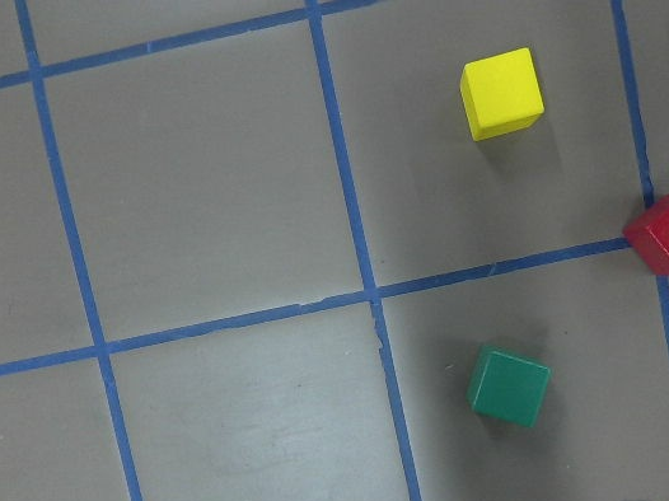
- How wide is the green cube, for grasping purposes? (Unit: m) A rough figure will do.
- In reality, the green cube is 0.06 meters wide.
